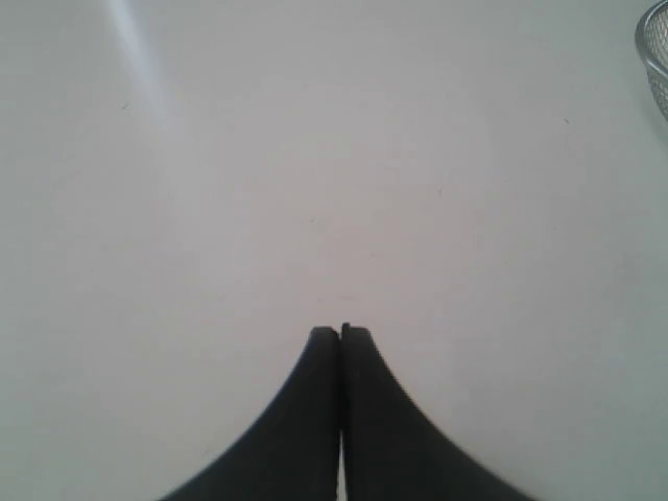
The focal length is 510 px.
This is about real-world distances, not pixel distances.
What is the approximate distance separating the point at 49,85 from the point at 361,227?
350mm

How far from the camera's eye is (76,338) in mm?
268

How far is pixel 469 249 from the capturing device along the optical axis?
0.291 meters

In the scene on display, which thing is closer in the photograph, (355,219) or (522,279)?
(522,279)

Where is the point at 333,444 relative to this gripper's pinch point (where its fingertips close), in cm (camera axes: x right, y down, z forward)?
(-0.1, -0.1, -4.5)

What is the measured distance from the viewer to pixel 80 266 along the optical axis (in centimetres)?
30.5

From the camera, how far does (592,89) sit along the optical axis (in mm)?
400

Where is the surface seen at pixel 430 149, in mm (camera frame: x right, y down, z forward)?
(69, -55, 362)

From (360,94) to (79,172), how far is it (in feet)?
0.733

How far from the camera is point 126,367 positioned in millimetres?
252

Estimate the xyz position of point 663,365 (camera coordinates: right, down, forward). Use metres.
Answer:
(0.147, 0.062, 0.231)

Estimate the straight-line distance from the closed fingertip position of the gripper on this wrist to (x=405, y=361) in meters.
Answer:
0.131

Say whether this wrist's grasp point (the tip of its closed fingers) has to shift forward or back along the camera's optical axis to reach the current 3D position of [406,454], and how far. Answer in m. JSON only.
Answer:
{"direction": "back", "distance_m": 0.051}

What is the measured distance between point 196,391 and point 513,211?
205 millimetres

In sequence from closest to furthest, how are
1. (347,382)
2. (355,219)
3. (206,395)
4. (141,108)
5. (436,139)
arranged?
(347,382) → (206,395) → (355,219) → (436,139) → (141,108)

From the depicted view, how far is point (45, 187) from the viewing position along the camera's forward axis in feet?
1.196

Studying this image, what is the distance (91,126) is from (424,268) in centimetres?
30.1

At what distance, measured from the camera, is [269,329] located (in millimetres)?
262

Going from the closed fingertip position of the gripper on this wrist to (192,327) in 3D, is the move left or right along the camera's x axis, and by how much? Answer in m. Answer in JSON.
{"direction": "left", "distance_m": 0.074}

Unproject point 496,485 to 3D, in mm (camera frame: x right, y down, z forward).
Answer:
(20, 31, 62)

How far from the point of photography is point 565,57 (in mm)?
437

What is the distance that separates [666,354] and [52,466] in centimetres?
27.4

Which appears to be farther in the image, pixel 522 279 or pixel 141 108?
pixel 141 108

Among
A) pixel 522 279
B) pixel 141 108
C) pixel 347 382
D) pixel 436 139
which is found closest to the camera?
pixel 347 382

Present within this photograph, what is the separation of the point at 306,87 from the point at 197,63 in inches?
4.74

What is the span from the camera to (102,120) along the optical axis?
0.426 metres

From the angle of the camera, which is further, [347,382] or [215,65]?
[215,65]
